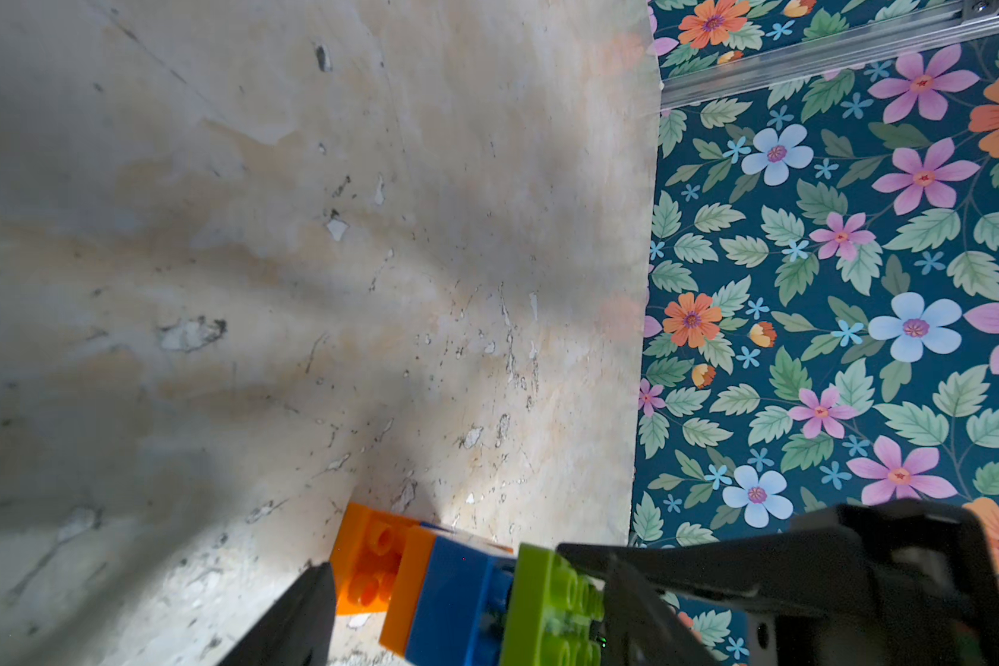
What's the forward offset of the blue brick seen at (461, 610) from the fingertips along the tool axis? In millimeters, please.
6 mm
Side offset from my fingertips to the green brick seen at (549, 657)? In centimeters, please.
right by 1.9 cm
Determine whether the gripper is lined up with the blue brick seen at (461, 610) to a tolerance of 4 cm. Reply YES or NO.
YES
